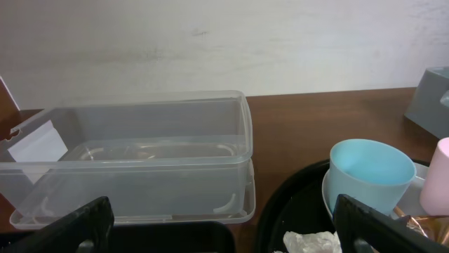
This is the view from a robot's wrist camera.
Operator check: the light-blue cup at (373, 169) left or right of TCP?
Options: right | left
right
How far ahead of your fingertips is the light-blue cup at (373, 169), counting only the way the gripper faces?
Options: 0.244 meters | 0.407 meters | 0.147 meters
0.147 meters
